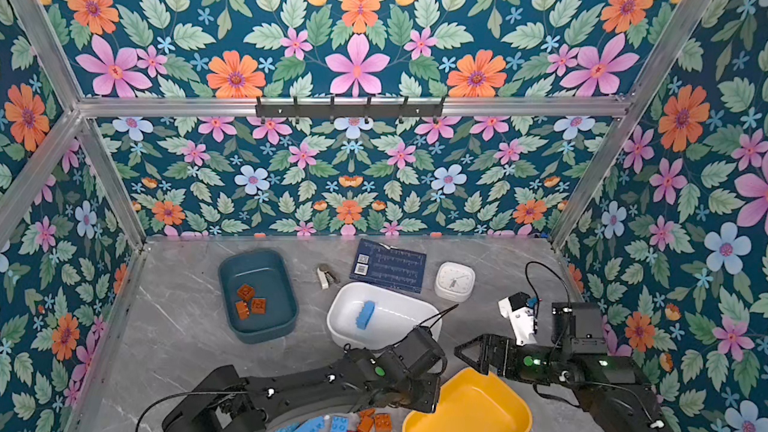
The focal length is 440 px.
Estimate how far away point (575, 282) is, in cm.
118.0
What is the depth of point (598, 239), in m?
1.095
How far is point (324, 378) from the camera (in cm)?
56.2
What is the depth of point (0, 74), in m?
0.755
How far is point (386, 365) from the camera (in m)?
0.671
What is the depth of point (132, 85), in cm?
92.3
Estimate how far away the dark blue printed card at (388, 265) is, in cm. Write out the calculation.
Edges: (355, 257), (422, 273)
Physical span: about 18.1 cm
Span in the image = sqrt((422 - 355)^2 + (273 - 257)^2) = 69 px
Distance from the camera = focal length * physical span / span in the image = 440 * 18.1 / 69 = 115.4 cm
